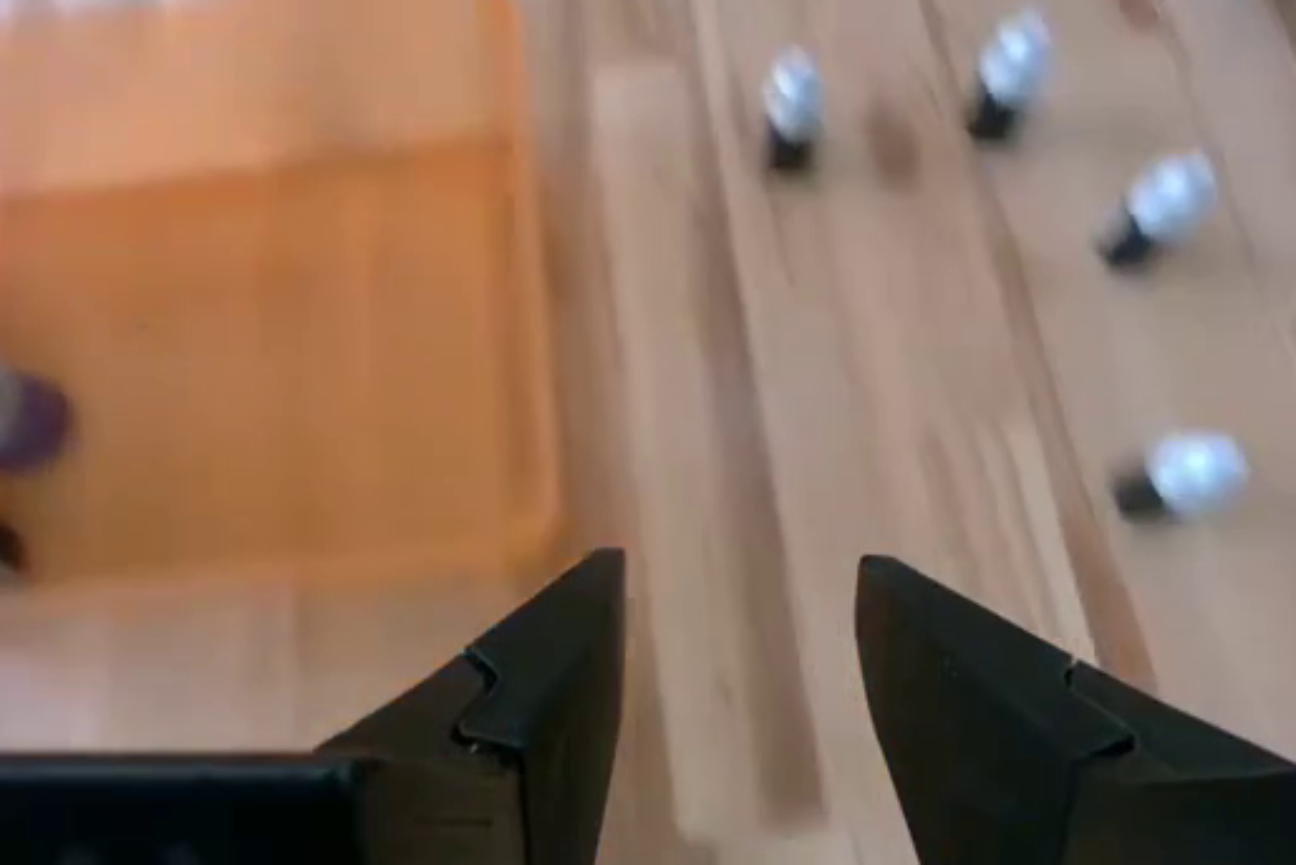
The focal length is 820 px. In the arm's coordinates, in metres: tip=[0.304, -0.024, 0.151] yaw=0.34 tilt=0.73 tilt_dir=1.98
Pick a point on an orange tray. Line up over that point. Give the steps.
Orange tray: at (213, 172)
Going straight down, the gripper lands at: (748, 698)
Gap right in the picture: about -0.200 m
Gap up in the picture: about 0.192 m
Picture right, in the arm's axes = (cos(yaw), sin(yaw)) = (cos(0.34), sin(0.34)) = (0.943, 0.333)
Picture up, in the arm's axes = (-sin(yaw), cos(yaw)) = (-0.333, 0.943)
Move = gap right * picture right + gap up * picture up = -0.200 * (0.943, 0.333) + 0.192 * (-0.333, 0.943) = (-0.253, 0.114) m
Target = tip + move = (0.304, -0.024) + (-0.253, 0.114) = (0.051, 0.090) m
Distance to move = sqrt((-0.253)^2 + 0.114^2) = 0.277 m
Lined up before moving (within 0.02 m)? 0.277 >= 0.02, so no
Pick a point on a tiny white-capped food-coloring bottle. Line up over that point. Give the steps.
Tiny white-capped food-coloring bottle: at (1014, 59)
Going straight down, the gripper lands at: (748, 698)
Gap right in the picture: about 0.092 m
Gap up in the picture: about 0.195 m
Picture right, in the arm's axes = (cos(yaw), sin(yaw)) = (cos(0.34), sin(0.34)) = (0.943, 0.333)
Picture up, in the arm's axes = (-sin(yaw), cos(yaw)) = (-0.333, 0.943)
Move = gap right * picture right + gap up * picture up = 0.092 * (0.943, 0.333) + 0.195 * (-0.333, 0.943) = (0.022, 0.215) m
Target = tip + move = (0.304, -0.024) + (0.022, 0.215) = (0.326, 0.191) m
Distance to move = sqrt(0.022^2 + 0.215^2) = 0.216 m
Lined up before moving (within 0.02 m)? 0.216 >= 0.02, so no
